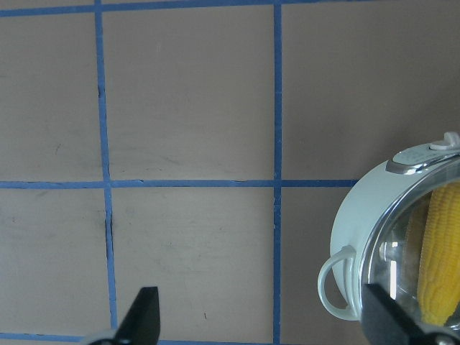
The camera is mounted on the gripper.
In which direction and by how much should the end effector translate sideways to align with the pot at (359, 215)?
Right: 123 millimeters
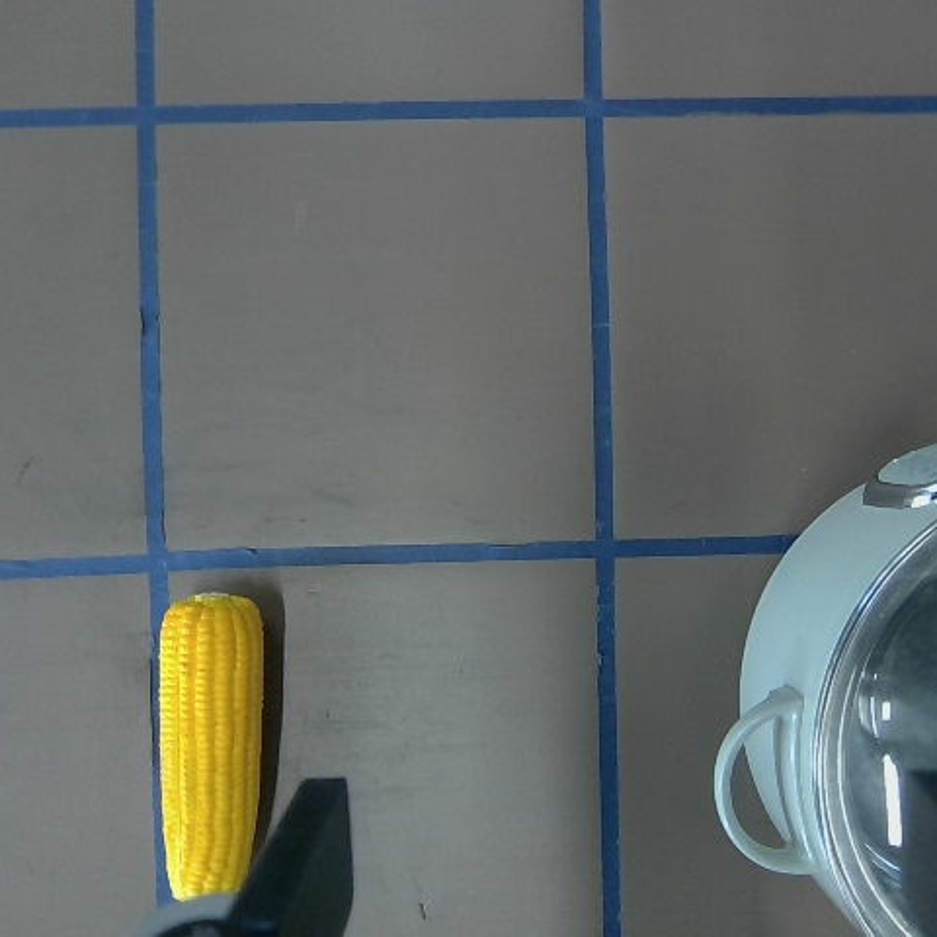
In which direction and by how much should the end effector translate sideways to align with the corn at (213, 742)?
Left: 176 millimeters
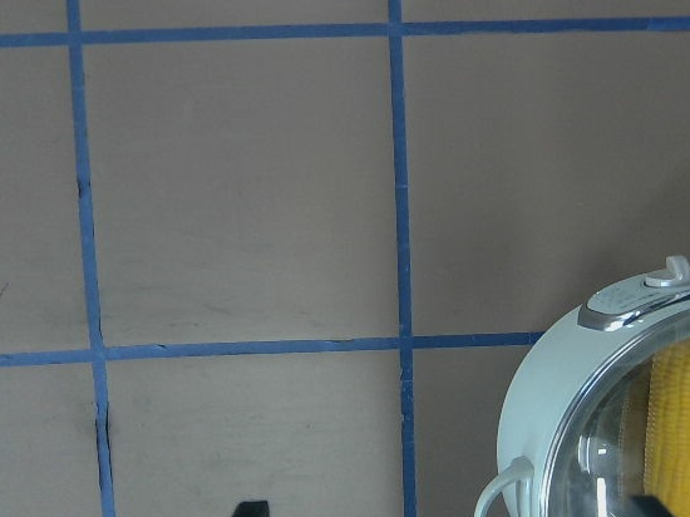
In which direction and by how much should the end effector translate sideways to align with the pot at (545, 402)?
Right: 77 millimeters
